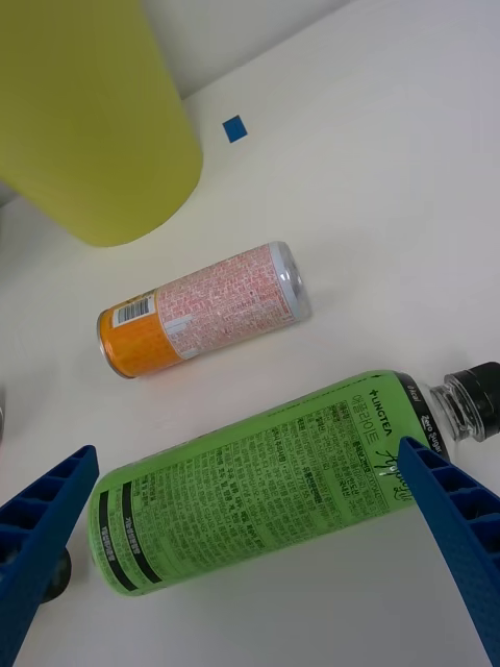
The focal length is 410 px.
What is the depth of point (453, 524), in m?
0.104
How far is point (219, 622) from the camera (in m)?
0.211
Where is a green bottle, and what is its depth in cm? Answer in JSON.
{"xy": [260, 478], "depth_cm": 17.4}
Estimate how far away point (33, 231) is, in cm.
44.3
